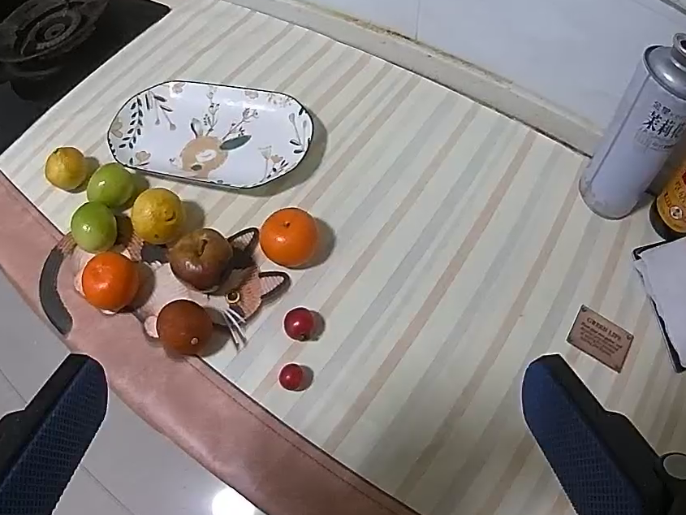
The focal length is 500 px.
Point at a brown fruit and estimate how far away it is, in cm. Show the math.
Pixel: (202, 254)
Endpoints: (180, 278), (222, 236)
Span in the image = sqrt((222 - 180)^2 + (278 - 236)^2) = 59 px
Real span: about 6.1 cm
Depth = focal length * real span / span in the image = 500 * 6.1 / 59 = 51.7 cm
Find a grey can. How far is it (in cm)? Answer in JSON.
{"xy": [666, 89], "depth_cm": 38.0}
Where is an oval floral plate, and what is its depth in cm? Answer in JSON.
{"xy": [184, 130], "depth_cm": 65.0}
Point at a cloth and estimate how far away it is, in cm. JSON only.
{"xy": [671, 273], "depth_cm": 48.0}
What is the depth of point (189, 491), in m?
1.087
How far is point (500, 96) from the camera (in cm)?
62.5
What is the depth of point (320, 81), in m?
0.692
